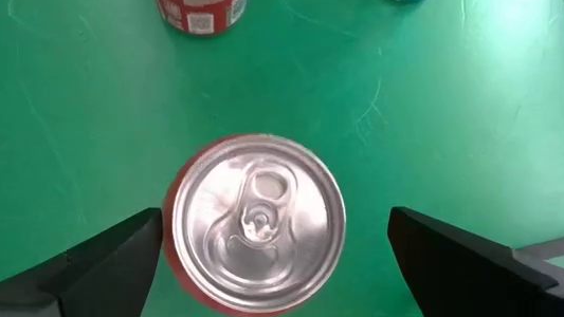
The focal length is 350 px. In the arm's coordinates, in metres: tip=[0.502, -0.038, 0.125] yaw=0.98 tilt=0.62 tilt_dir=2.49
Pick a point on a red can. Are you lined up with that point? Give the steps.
Red can: at (258, 222)
Where the gripper would land if it went straight down: (284, 225)
Error right in the image ≈ -0.008 m
Error up in the image ≈ 0.001 m
Image right, in the arm's axes = (cos(yaw), sin(yaw)) = (cos(0.98), sin(0.98)) = (0.557, 0.830)
Image up, in the arm's axes = (-sin(yaw), cos(yaw)) = (-0.830, 0.557)
Move = error right × image right + error up × image up = -0.008 × (0.557, 0.830) + 0.001 × (-0.830, 0.557) = (-0.005, -0.006) m
New position = tip + move = (0.502, -0.038) + (-0.005, -0.006) = (0.497, -0.044) m
Distance to move = √((-0.005)² + (-0.006)²) = 0.008 m
Lined up (within 0.02 m)? 0.008 < 0.02, so yes
